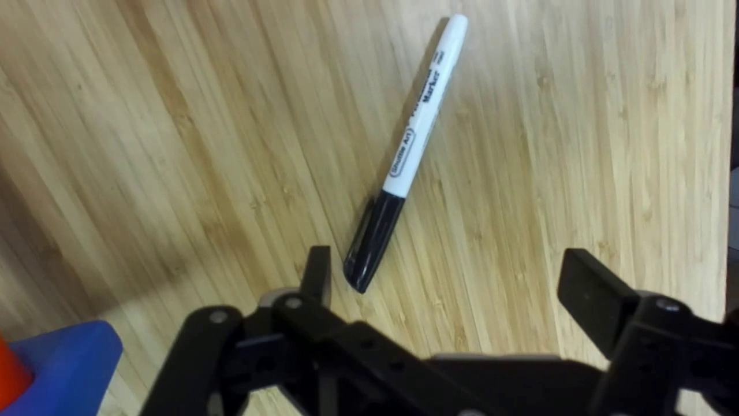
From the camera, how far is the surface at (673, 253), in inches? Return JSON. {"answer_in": 11.3}
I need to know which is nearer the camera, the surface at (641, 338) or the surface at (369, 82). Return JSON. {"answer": "surface at (641, 338)"}
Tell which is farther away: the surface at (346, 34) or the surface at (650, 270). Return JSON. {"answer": "surface at (650, 270)"}
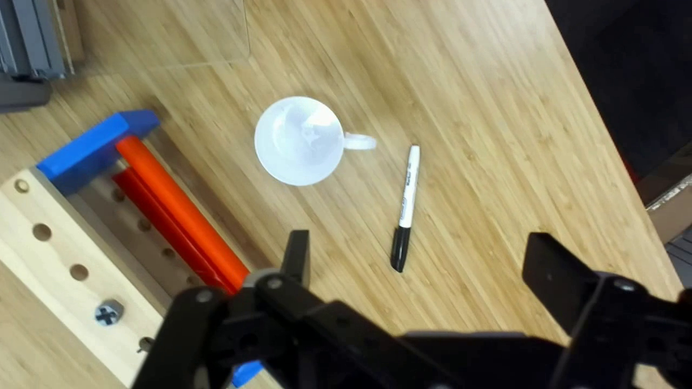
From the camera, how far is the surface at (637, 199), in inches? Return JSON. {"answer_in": 16.7}
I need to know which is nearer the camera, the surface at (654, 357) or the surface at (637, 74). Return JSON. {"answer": "surface at (654, 357)"}
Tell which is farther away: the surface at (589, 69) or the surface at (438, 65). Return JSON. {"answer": "surface at (589, 69)"}
